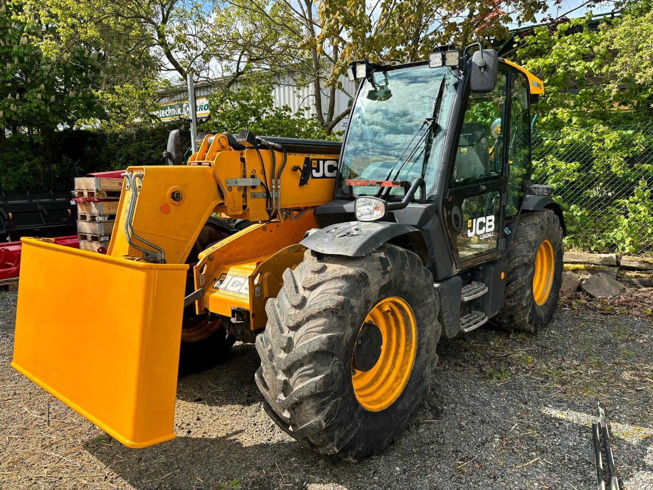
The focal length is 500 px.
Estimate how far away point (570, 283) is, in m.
6.574
